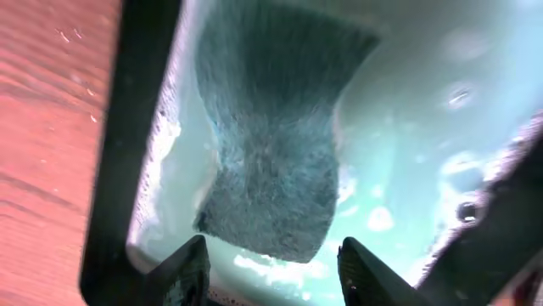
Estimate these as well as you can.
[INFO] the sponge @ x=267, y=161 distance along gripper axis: 0.04 metres
